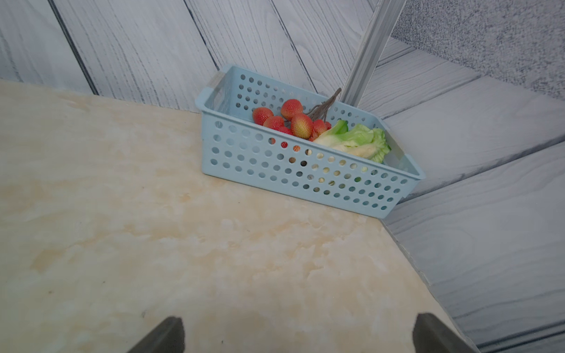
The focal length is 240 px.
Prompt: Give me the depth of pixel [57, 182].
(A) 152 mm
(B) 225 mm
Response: B

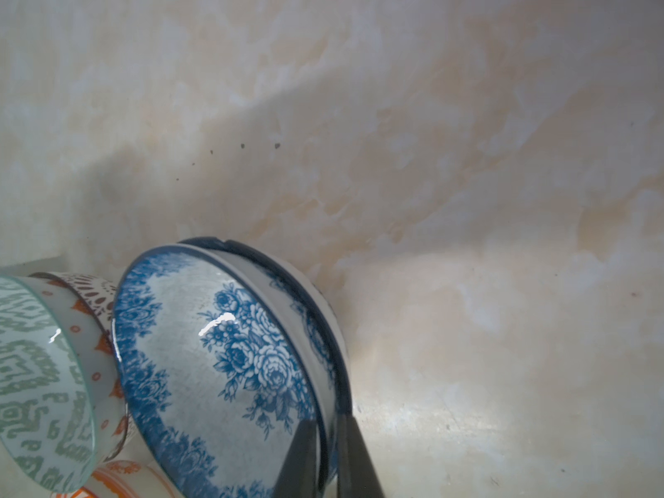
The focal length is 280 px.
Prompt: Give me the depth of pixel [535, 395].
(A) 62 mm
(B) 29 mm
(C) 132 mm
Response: C

